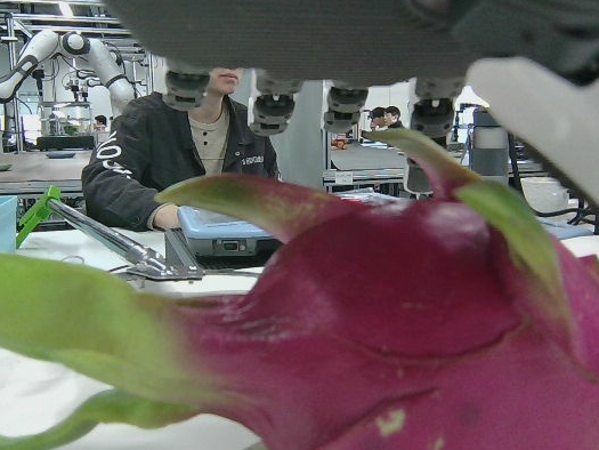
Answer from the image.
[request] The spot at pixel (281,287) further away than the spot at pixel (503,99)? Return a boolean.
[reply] true
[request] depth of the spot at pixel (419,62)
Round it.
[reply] 9 centimetres
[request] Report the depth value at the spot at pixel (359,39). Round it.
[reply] 9 centimetres
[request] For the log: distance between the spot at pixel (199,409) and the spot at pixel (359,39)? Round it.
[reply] 8 centimetres
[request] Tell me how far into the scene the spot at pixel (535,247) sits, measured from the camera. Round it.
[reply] 10 centimetres
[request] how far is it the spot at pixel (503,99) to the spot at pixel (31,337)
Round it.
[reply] 9 centimetres
